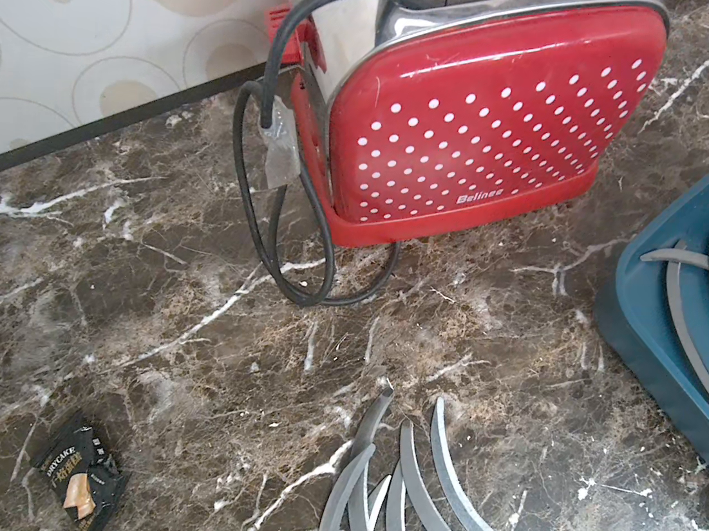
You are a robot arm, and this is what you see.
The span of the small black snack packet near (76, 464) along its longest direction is 7.5 centimeters.
